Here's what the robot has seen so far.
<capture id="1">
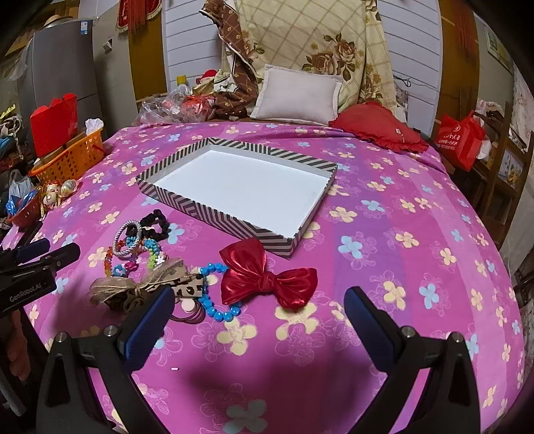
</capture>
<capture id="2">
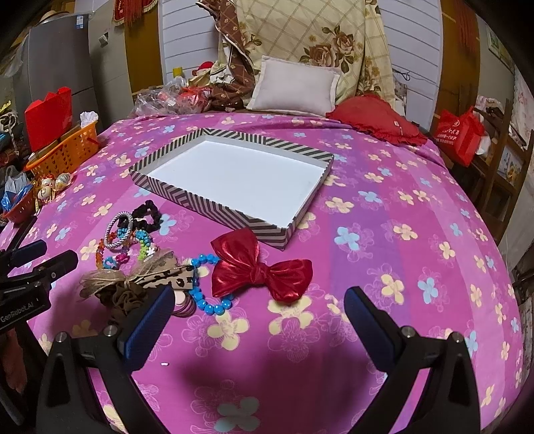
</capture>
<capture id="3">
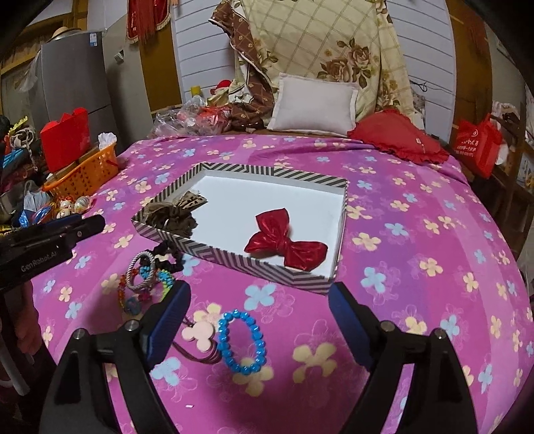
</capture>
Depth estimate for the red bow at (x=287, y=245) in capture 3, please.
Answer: It's about 25.2 centimeters away.
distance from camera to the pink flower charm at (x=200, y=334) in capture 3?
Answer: The camera is 18.7 centimeters from the pink flower charm at (x=200, y=334) in capture 3.
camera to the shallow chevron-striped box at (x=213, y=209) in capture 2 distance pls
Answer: The depth is 25.0 centimeters.
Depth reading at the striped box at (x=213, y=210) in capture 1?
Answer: The depth is 25.7 centimeters.
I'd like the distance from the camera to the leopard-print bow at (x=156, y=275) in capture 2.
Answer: Roughly 18.1 centimeters.
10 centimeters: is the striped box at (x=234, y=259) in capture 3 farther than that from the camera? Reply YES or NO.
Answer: YES.
